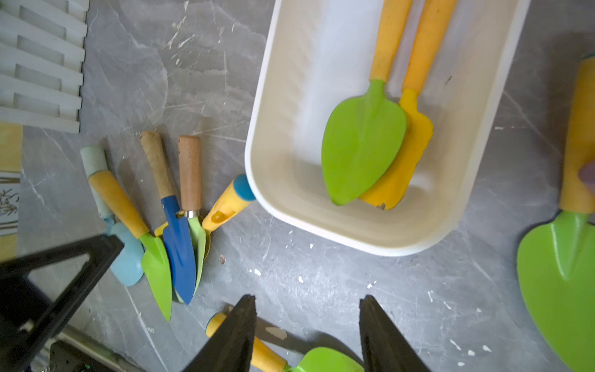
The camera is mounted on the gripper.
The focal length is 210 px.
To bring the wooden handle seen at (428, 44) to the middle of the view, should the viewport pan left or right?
Right.
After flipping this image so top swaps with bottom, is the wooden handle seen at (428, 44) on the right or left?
Right.
